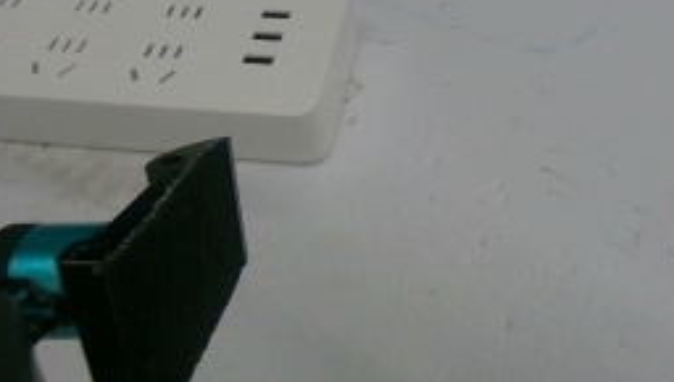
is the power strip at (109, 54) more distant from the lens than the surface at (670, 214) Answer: yep
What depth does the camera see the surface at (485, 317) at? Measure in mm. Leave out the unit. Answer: 191
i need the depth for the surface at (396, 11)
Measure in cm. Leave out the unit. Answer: 29.0
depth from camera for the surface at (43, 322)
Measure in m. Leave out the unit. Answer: 0.077
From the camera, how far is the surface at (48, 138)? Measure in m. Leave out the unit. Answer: 0.259
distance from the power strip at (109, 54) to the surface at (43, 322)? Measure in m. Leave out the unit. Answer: 0.193
